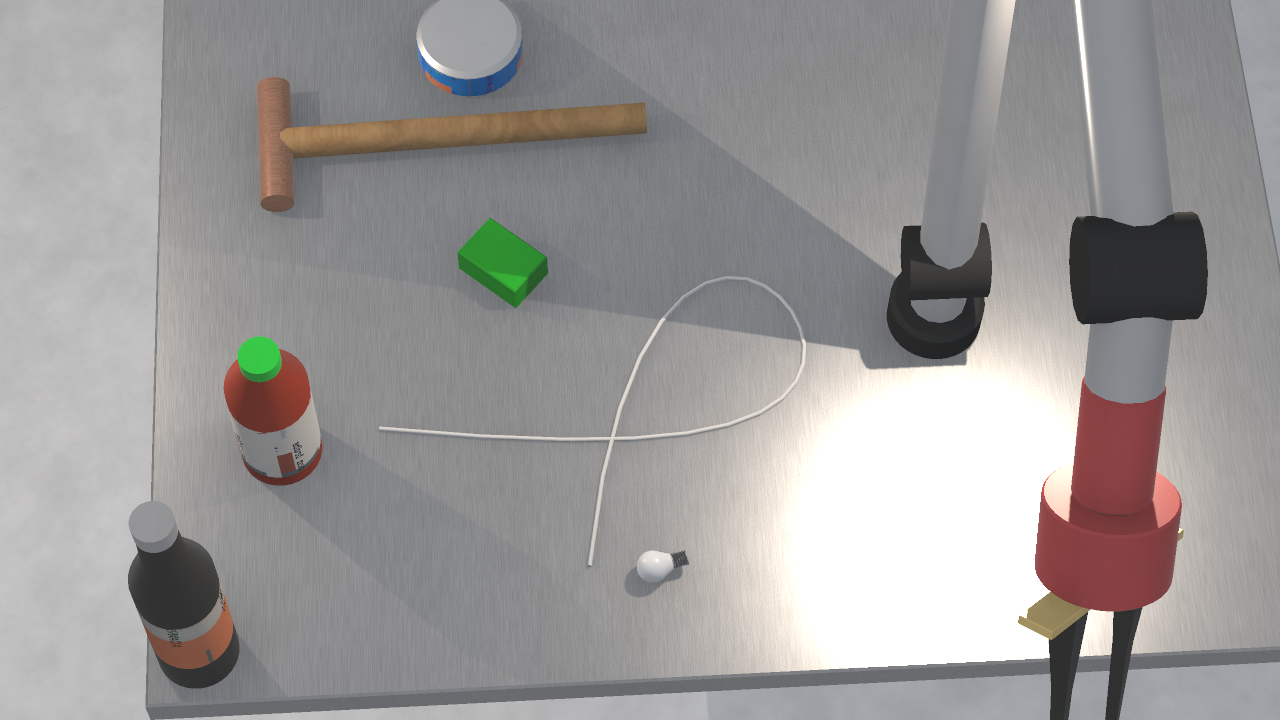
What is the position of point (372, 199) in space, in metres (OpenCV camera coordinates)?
(-0.213, -0.128, 2.198)

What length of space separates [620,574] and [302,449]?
0.830ft

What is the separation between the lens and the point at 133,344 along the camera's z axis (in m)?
2.897

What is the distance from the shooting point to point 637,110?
2.208m

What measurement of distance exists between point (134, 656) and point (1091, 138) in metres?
1.549

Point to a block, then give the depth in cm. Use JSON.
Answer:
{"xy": [502, 262], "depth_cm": 214.1}

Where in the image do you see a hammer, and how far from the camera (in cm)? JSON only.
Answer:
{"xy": [413, 134], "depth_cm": 219.9}

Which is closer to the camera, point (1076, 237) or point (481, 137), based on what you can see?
point (1076, 237)

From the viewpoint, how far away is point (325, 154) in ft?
7.228

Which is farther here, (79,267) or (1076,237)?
(79,267)

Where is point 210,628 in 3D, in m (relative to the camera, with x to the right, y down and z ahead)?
(-0.300, 0.187, 1.930)

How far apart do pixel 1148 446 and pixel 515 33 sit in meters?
0.899

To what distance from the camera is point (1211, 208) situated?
86.63 inches

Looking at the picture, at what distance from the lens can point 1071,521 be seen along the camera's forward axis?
1.490 m

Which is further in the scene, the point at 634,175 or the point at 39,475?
the point at 39,475

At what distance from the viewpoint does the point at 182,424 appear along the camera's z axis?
210.6 centimetres

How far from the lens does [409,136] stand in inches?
86.55

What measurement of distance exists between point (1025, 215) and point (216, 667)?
0.727 m

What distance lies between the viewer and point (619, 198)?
2200mm
